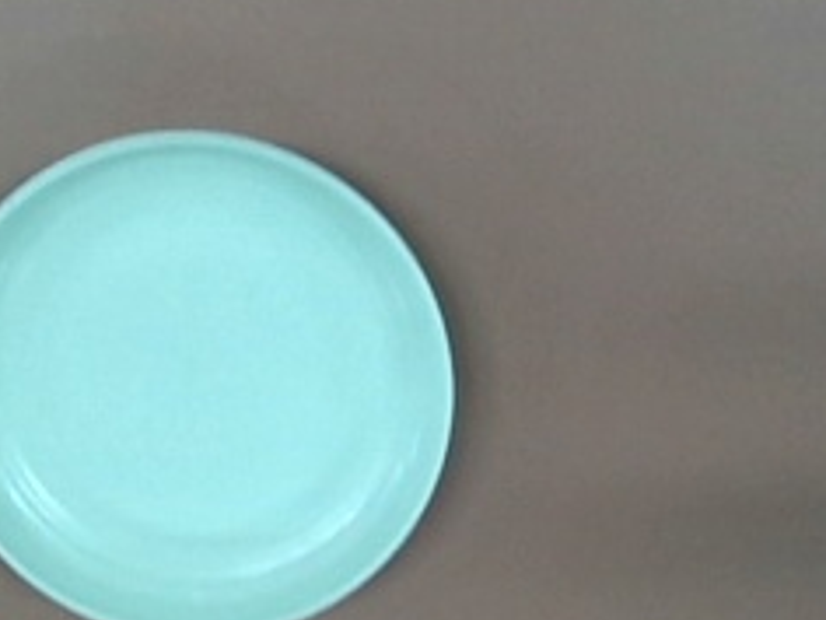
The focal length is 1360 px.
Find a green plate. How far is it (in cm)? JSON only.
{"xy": [194, 383], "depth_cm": 53.2}
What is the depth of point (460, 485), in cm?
54.4
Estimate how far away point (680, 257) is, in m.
0.520
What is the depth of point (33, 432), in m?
0.537
